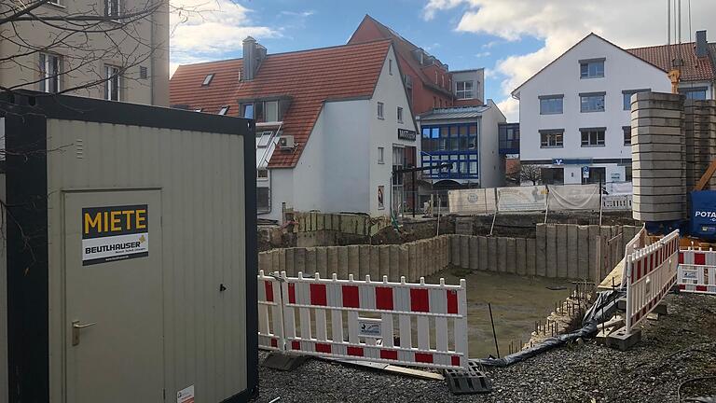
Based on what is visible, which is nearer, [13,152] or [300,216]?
[13,152]

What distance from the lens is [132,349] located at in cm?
485

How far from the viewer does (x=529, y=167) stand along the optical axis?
1689 inches

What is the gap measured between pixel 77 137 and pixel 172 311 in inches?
68.1

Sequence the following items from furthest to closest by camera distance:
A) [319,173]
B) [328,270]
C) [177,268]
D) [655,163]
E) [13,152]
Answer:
[319,173] → [328,270] → [655,163] → [177,268] → [13,152]

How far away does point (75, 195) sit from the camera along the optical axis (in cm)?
438

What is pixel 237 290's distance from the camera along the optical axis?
19.5ft

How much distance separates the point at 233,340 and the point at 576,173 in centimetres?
3939

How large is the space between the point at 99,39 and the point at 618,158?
1360 inches

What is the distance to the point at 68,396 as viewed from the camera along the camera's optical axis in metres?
4.36

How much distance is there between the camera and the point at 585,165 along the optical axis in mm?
40750

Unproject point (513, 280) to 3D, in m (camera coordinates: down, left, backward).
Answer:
(3.20, -6.31, -23.70)

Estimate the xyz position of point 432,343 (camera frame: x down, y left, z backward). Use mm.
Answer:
(3440, -1793, -14117)

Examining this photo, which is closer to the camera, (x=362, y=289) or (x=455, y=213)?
(x=362, y=289)

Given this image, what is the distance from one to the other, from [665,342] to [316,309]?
454 centimetres

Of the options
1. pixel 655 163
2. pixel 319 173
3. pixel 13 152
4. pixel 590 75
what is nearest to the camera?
pixel 13 152

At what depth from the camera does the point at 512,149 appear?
4903cm

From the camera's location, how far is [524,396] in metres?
6.00

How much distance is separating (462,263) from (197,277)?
838 inches

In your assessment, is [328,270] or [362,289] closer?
[362,289]

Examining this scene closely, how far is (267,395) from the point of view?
629cm

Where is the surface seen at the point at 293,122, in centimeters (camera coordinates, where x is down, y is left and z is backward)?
(-371, 305, -2750)

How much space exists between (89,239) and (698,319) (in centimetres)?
849
